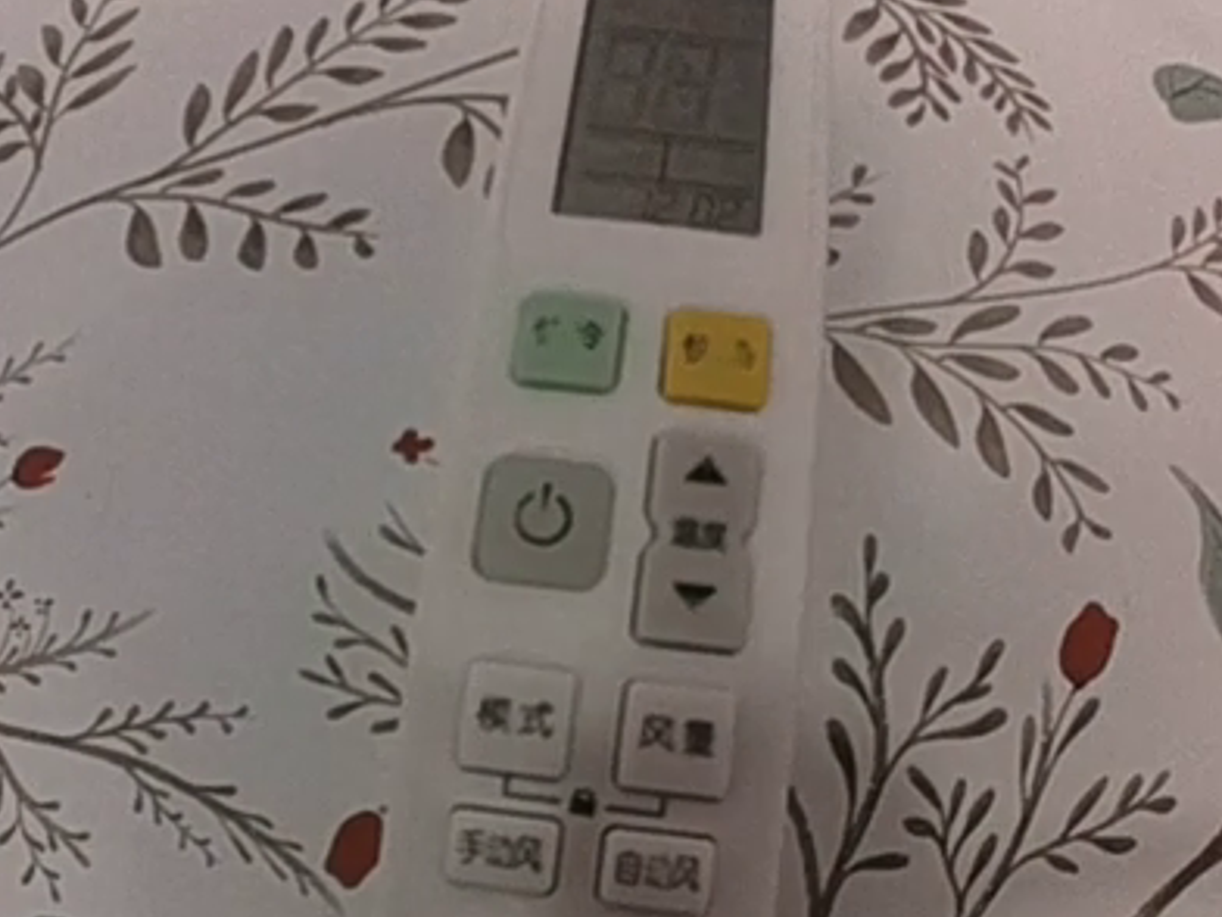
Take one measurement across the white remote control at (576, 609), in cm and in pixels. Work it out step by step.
Physical size ≈ 3.6 cm
Opposite edges: (421, 588), (797, 640)
Size in pixels = √((797 − 421)² + (640 − 588)²) = 380 px
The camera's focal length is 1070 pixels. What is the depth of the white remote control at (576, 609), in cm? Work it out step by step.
Depth = focal length × physical size / size in pixels = 1070 × 3.6 / 380 = 10.1 cm
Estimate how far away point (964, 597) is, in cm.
11.4
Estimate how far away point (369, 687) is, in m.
0.113
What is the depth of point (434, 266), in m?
0.122
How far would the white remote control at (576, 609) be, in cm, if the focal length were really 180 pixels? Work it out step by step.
Depth = focal length × physical size / size in pixels = 180 × 3.6 / 380 = 1.7 cm
